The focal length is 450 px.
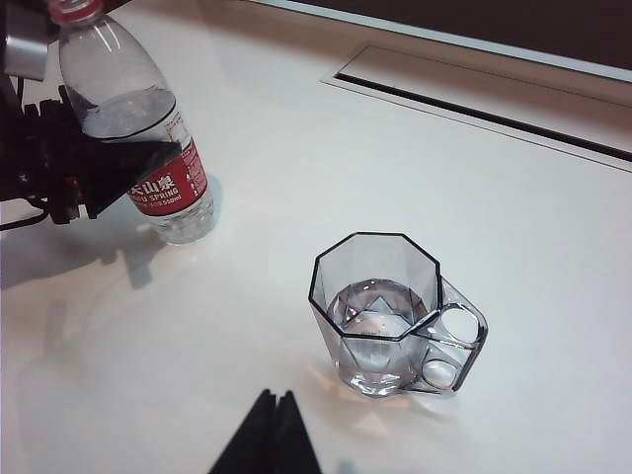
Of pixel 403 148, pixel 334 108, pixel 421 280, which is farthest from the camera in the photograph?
pixel 334 108

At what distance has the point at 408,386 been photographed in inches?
12.44

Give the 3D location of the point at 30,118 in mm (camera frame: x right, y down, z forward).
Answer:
(-201, -81, 311)

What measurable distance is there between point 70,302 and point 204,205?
0.149 m

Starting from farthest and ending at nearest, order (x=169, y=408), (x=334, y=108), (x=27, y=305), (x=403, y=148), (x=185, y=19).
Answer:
1. (x=185, y=19)
2. (x=334, y=108)
3. (x=403, y=148)
4. (x=27, y=305)
5. (x=169, y=408)

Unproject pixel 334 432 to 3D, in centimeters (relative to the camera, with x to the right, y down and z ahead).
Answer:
(0.9, 13.7, 31.4)

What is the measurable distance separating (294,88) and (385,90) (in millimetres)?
123

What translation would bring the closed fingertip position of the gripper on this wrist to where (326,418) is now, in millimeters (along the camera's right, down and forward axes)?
(12, 93, 225)

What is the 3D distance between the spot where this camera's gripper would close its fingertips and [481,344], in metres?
0.187

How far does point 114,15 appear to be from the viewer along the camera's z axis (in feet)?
2.739

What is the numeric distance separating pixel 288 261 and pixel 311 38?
434mm

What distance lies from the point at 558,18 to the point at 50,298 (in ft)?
2.045

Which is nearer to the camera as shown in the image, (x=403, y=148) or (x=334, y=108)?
(x=403, y=148)

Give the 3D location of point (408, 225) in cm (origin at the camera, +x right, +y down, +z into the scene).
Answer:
(8.3, -1.0, 43.0)

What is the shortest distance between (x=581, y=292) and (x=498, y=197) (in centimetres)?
12.0

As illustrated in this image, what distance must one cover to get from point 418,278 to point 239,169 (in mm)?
281

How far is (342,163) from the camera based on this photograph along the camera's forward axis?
1.640ft

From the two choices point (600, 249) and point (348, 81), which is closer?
point (600, 249)

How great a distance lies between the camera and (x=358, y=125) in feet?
1.772

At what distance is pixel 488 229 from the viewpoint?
1.368 ft

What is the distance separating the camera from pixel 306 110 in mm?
574

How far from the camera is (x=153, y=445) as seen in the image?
32.2 cm

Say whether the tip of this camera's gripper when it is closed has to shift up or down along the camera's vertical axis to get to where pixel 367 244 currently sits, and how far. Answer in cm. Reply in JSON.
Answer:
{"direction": "up", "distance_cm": 3.1}

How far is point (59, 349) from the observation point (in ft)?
1.252

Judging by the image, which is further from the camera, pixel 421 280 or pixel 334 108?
pixel 334 108

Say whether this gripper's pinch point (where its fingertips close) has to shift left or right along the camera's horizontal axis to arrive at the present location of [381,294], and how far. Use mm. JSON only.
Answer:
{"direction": "right", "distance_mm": 54}

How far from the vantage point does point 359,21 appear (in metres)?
0.701
